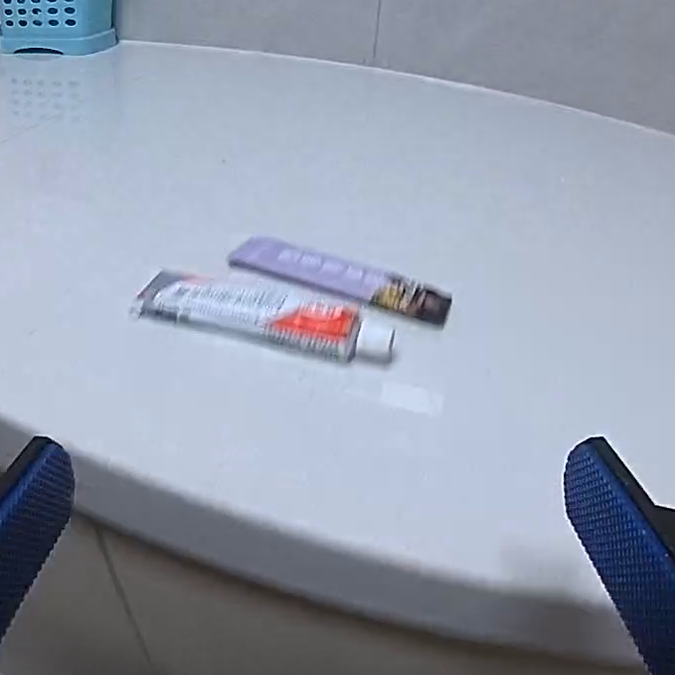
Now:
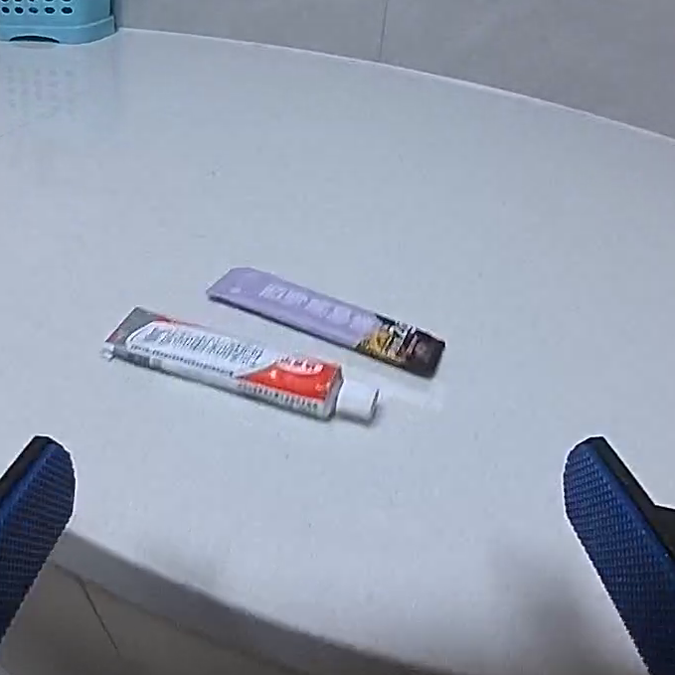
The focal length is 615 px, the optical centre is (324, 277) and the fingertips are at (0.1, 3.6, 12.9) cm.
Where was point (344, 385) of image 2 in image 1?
[362, 327]
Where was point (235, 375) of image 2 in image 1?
[260, 322]
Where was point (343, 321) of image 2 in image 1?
[356, 279]
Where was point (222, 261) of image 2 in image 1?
[239, 233]
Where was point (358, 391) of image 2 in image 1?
[376, 332]
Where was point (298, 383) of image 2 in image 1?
[320, 326]
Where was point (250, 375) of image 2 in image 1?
[275, 321]
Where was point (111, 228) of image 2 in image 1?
[131, 208]
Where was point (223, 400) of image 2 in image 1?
[248, 347]
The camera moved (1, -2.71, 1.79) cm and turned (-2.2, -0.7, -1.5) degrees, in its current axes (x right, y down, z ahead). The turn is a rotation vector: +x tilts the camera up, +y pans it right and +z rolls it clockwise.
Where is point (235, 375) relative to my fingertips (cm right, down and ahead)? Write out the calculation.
Match in image 1: (260, 322)
Lens distortion: small
Without the rotation = (260, 322) rotated by (2.2, 0.7, 1.5) degrees = (267, 297)
Disparity in y = 297 − 375 = -78 px
Pixels from centre = 297 − 277 = 20 px
Depth = (focal length × move down − pixels from centre × move ahead) / disparity = (615 × (-2.71) − 20 × 1.79) / (-78) = (-1666.65 − 35.8) / (-78) = -1702.45 / (-78) = 21.8 cm
Right of the camera = (x − centre x) × depth / focal length = (235 − 324) × 21.8 / 615 = -3.2 cm
Down from the camera = (y − centre y) × depth / focal length = (375 − 277) × 21.8 / 615 = 3.5 cm
Offset = (right, down, depth) − fingertips = (-3.2, 3.5, 21.8) − (0.1, 3.6, 12.9) = (-3.3, -0.1, 8.9) cm
Would closing now pinch that exact spot? no
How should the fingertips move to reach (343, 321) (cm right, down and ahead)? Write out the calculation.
Match in image 1: (356, 279)
Lens distortion: small
Without the rotation = (356, 279) rotated by (2.2, 0.7, 1.5) degrees = (364, 256)
Disparity in y = 256 − 321 = -65 px
Pixels from centre = 256 − 277 = -21 px
Depth = (focal length × move down − pixels from centre × move ahead) / disparity = (615 × (-2.71) − (-21) × 1.79) / (-65) = (-1666.65 − (-37.59)) / (-65) = -1629.06 / (-65) = 25.1 cm
Right of the camera = (x − centre x) × depth / focal length = (343 − 324) × 25.1 / 615 = 0.8 cm
Down from the camera = (y − centre y) × depth / focal length = (321 − 277) × 25.1 / 615 = 1.8 cm
Offset = (right, down, depth) − fingertips = (0.8, 1.8, 25.1) − (0.1, 3.6, 12.9) = (0.7, -1.8, 12.2) cm
Would closing now pinch that exact spot? no
